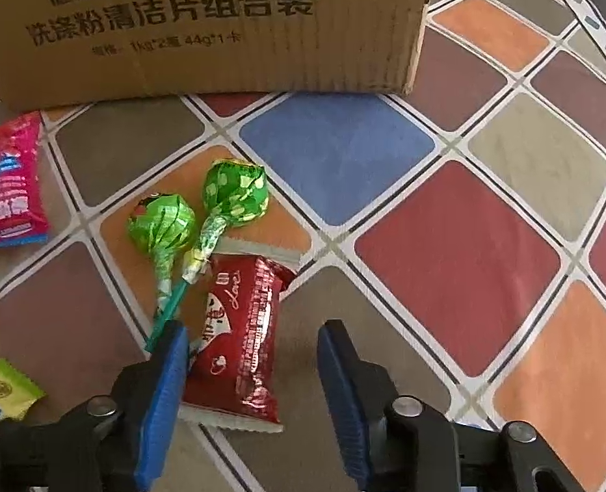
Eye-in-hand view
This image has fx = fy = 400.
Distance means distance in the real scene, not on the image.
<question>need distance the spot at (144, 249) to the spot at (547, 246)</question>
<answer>About 15.8 cm.</answer>
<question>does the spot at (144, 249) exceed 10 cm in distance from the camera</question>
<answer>Yes.</answer>
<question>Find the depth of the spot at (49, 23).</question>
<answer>About 13.2 cm.</answer>
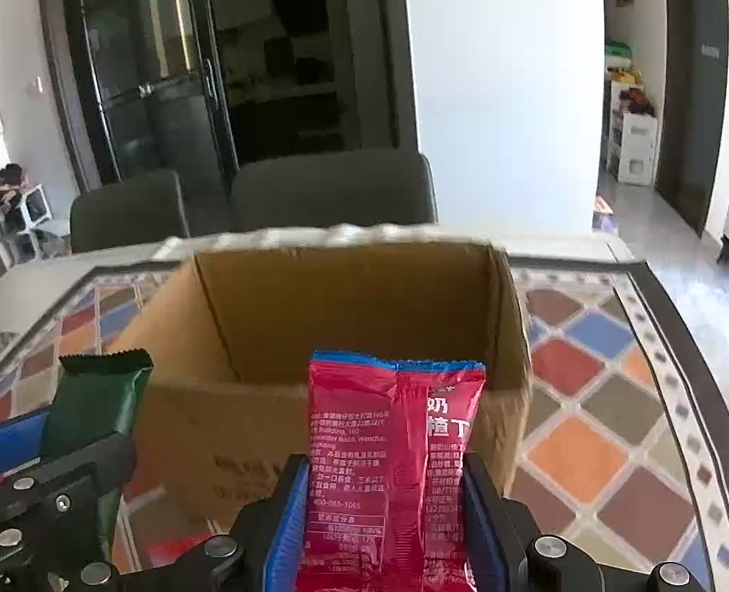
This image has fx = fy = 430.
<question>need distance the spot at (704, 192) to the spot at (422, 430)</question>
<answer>About 309.0 cm.</answer>
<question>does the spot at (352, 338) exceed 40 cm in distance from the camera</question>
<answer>No.</answer>
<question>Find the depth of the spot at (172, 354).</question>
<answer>About 28.8 cm.</answer>
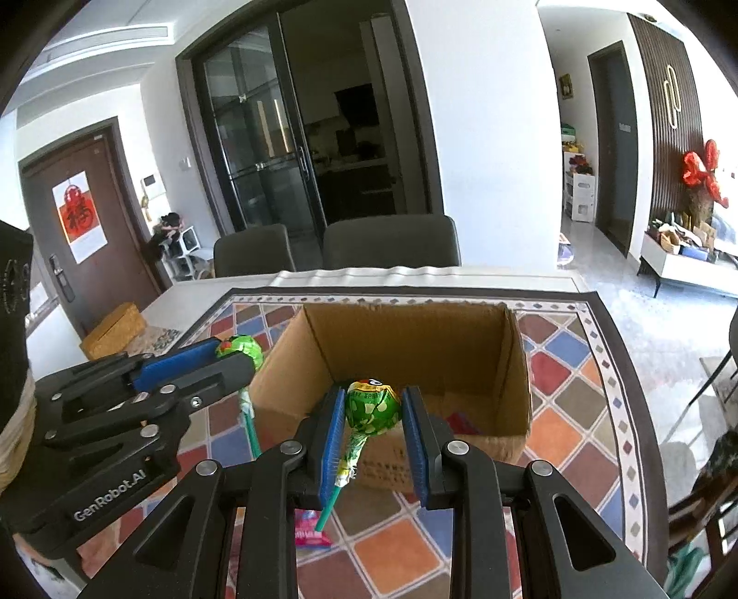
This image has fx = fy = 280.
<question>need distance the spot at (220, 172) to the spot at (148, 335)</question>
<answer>About 143.6 cm.</answer>
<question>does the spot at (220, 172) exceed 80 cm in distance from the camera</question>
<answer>Yes.</answer>
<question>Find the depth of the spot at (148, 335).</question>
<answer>About 68.6 cm.</answer>
